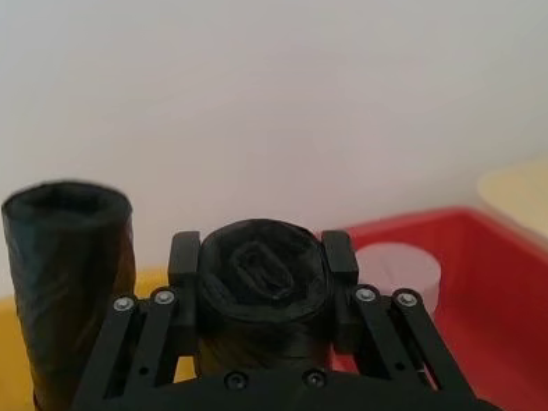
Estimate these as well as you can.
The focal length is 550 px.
which is nearer, point (409, 392) or point (491, 165)
Answer:
Point (409, 392).
So how far is point (468, 236) from point (199, 50)? (in mm)
Answer:
About 258 millimetres.
What's the depth of point (199, 50) in this frame? (in mm)
Answer:
About 383 millimetres.
Between point (409, 392) and point (105, 138), how far is it? (in mm)
Answer:
About 308 millimetres.
Estimate how far from the lens point (313, 88) is. (in mm)
Answer:
About 438 millimetres.
Guess how far point (105, 138) is from the lens. (in mm)
Answer:
About 377 millimetres.
Distance, point (313, 88) to point (491, 165)? (in mm)
Answer:
About 236 millimetres.
i need the depth for point (468, 236)
(in mm)
Answer:
About 452 millimetres.
